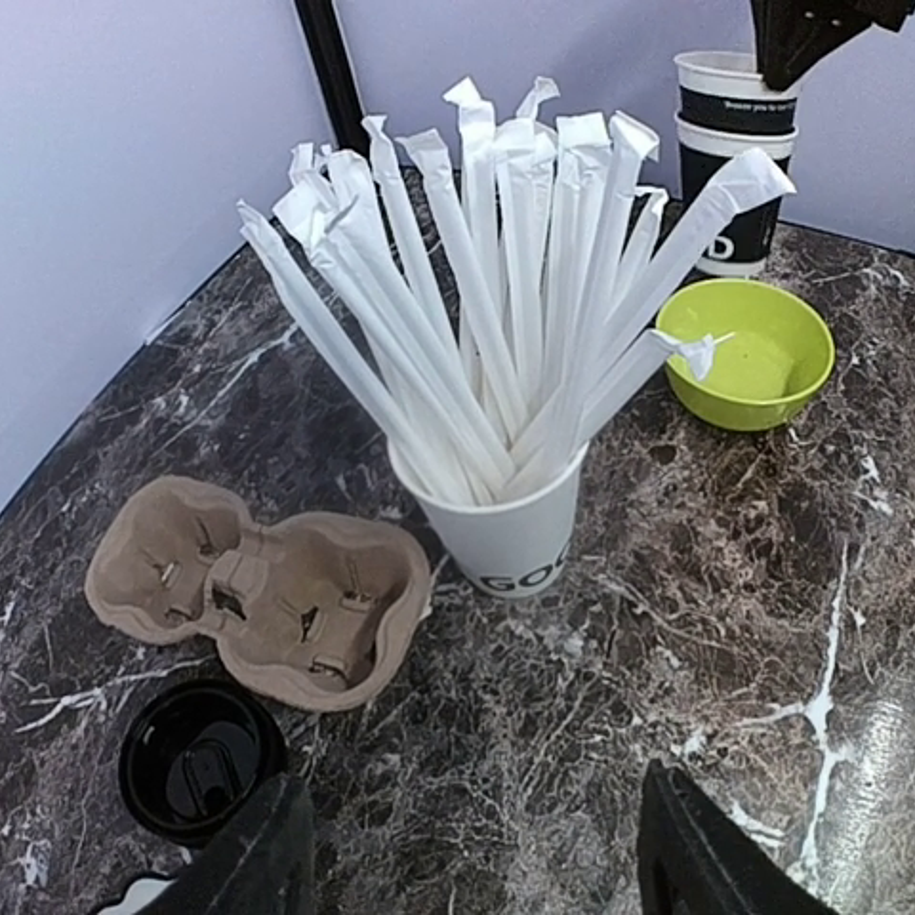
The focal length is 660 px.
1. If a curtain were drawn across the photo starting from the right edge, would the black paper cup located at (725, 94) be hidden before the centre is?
Yes.
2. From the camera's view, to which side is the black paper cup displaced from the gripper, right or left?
Right.
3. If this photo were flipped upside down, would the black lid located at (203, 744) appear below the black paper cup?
No.
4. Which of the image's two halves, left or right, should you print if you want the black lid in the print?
Left.
